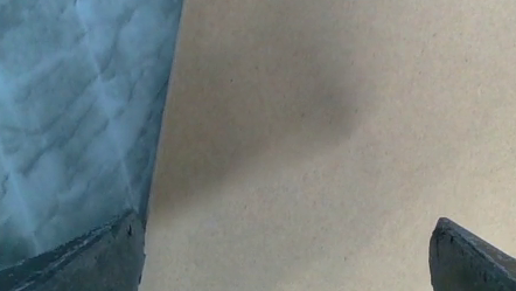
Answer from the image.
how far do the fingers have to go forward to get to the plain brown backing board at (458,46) 7.4 centimetres
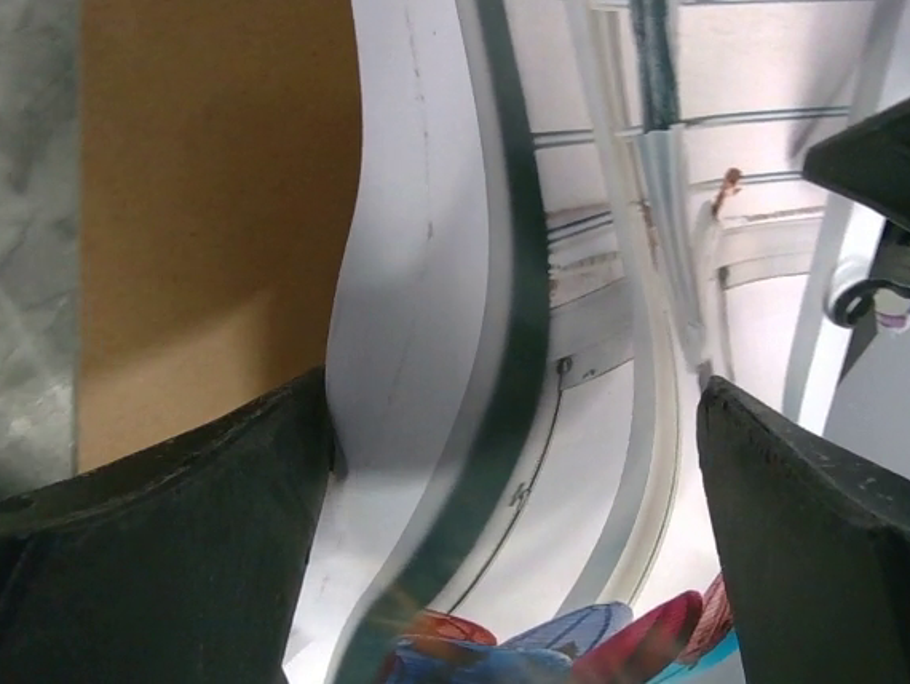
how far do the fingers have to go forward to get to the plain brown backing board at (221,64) 5.1 centimetres
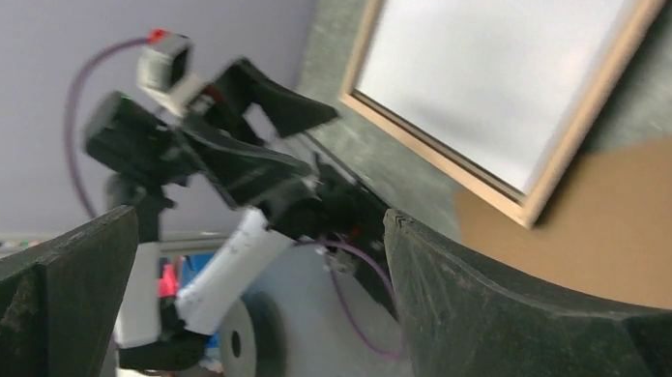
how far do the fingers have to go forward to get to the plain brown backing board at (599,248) 8.5 centimetres
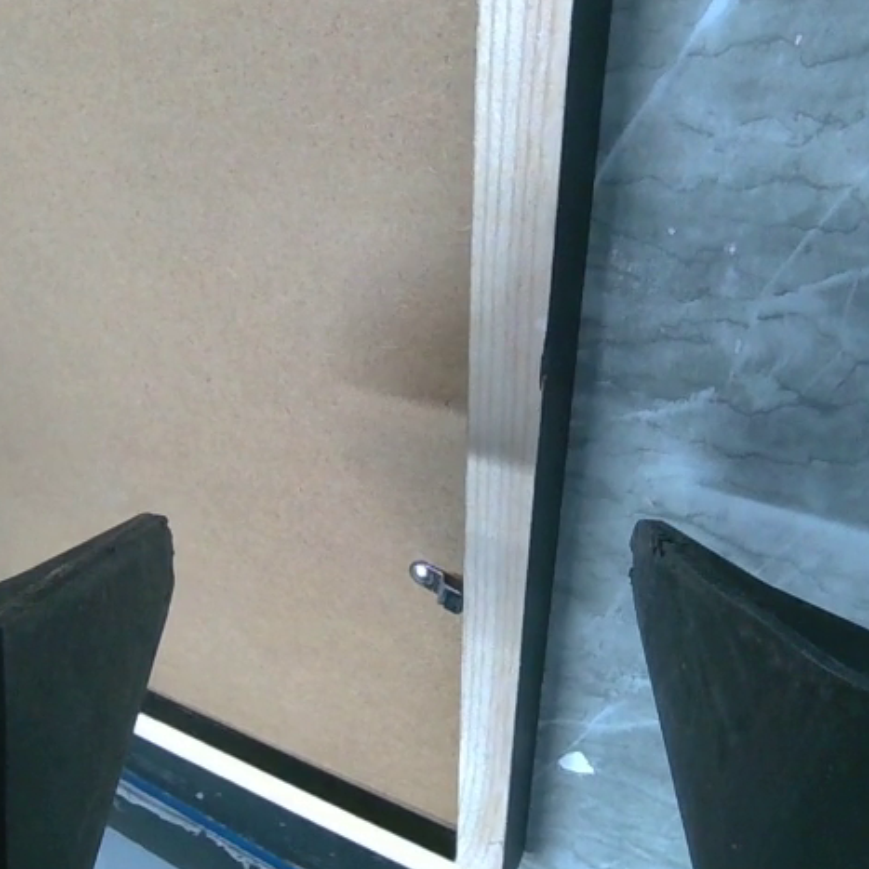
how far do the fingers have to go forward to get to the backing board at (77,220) 8.3 centimetres
